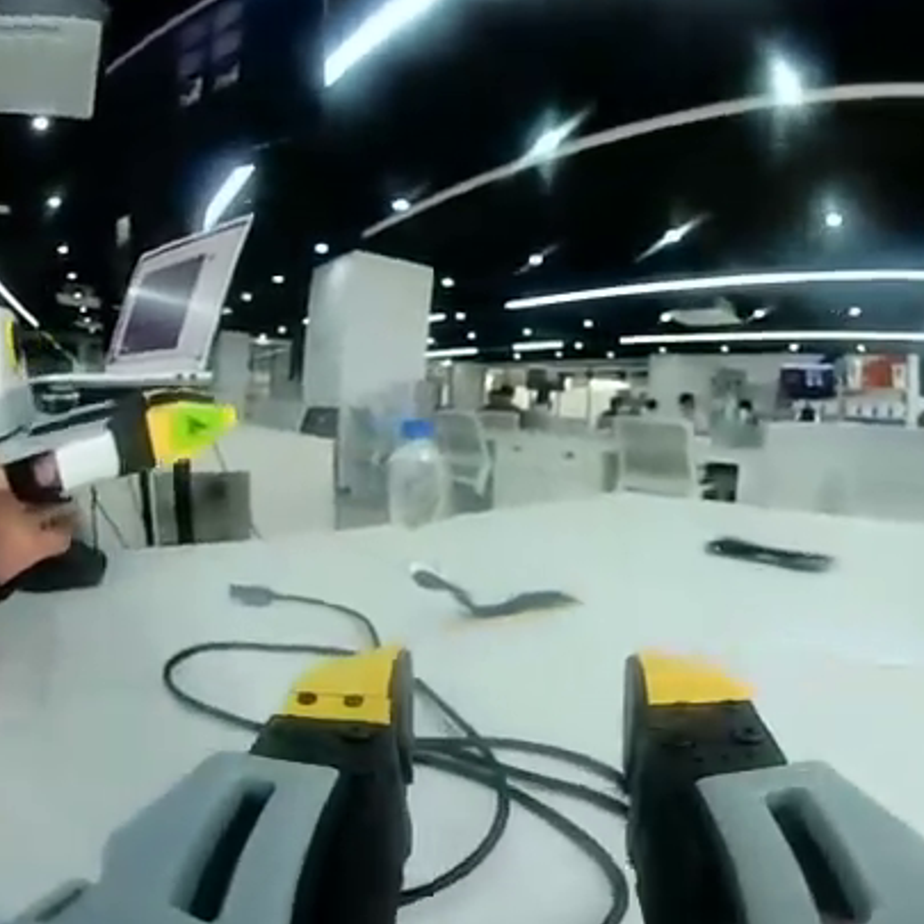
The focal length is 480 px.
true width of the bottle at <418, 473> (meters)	0.056
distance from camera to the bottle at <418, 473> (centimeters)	42.8
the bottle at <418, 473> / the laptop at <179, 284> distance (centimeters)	55.1
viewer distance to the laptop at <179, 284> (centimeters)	58.9
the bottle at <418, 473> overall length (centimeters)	9.8
